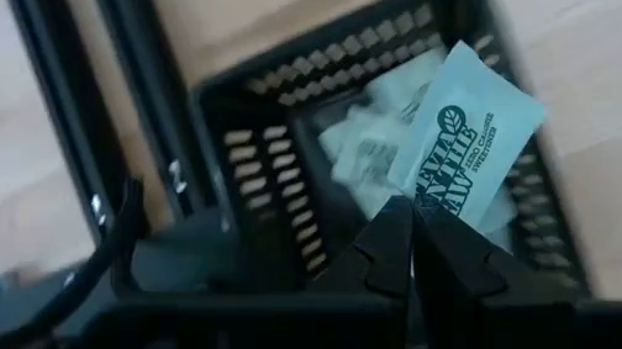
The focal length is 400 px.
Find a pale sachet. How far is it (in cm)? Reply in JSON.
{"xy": [476, 120], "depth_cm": 11.4}
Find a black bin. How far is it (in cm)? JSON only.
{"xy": [294, 218], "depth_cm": 18.0}
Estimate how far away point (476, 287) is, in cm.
6.0
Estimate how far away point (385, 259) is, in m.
0.069
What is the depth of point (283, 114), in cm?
18.9
